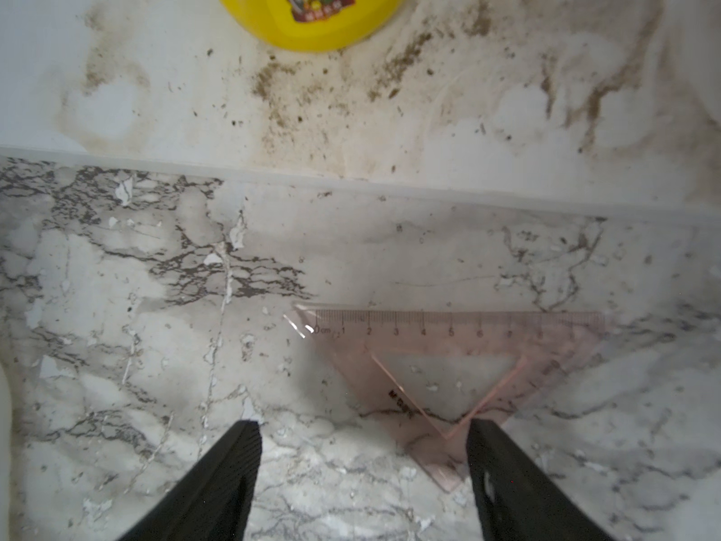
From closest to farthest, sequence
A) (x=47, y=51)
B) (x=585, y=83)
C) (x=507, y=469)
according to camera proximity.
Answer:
(x=507, y=469) < (x=585, y=83) < (x=47, y=51)

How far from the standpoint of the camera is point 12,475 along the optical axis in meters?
0.131

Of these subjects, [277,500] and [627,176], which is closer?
[627,176]

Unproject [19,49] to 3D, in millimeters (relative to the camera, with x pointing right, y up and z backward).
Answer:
(-134, 81, -116)

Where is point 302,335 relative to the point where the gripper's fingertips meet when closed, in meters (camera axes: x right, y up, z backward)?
(-0.022, 0.026, -0.023)

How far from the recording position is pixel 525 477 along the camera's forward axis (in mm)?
70

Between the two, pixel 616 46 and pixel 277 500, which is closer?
pixel 616 46

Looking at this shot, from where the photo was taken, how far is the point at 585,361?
0.107 meters

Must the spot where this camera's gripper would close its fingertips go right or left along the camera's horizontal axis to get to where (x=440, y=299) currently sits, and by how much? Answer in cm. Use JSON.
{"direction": "right", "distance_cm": 3.1}

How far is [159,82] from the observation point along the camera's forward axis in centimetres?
10.9

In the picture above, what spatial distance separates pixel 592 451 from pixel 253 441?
0.114 metres

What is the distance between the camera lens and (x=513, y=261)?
0.110m

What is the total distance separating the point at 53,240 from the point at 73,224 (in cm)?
1.2

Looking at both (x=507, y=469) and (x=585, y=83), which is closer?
(x=507, y=469)

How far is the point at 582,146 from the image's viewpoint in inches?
3.70

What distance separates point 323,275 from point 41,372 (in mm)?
133

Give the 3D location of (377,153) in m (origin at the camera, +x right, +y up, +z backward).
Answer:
(0.006, 0.036, -0.100)

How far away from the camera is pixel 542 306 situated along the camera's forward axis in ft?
0.357

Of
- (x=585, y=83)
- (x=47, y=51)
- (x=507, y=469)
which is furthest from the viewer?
(x=47, y=51)

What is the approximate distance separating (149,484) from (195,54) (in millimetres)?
159

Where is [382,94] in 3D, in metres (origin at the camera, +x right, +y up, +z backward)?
(0.007, 0.054, -0.100)

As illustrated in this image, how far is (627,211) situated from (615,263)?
0.061 feet

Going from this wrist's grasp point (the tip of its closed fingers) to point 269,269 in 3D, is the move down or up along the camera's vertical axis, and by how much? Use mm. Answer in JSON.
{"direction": "up", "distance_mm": 51}

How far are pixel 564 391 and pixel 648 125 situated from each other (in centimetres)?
8.3

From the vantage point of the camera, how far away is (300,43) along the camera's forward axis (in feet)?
0.301

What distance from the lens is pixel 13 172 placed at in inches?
5.27

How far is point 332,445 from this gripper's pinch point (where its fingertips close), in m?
0.026
